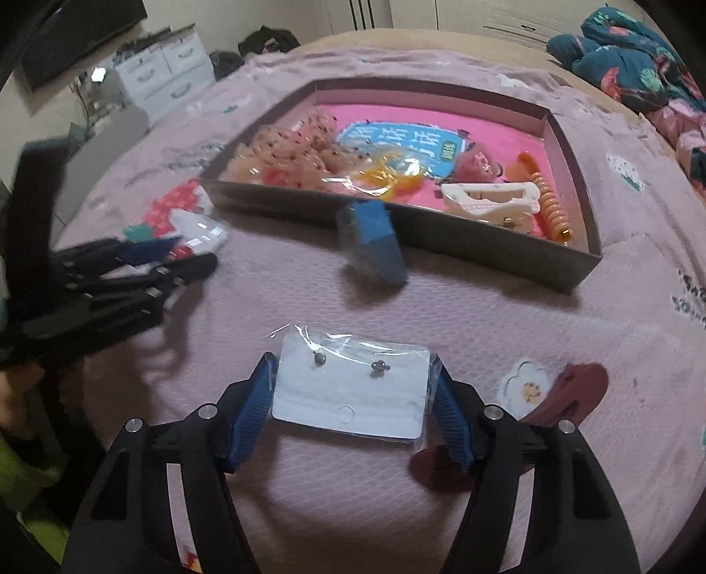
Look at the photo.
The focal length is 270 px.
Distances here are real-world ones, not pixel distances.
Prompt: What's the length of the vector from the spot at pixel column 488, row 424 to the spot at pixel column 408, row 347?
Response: 2.1 inches

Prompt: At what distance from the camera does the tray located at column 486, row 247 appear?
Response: 5.4 inches

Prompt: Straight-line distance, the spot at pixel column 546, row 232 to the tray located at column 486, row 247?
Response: 2.7 inches

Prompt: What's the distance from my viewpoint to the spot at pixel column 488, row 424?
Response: 2.6 inches

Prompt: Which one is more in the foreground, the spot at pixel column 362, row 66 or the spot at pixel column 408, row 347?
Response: the spot at pixel column 408, row 347

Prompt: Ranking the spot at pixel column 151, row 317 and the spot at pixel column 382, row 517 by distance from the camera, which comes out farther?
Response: the spot at pixel column 151, row 317

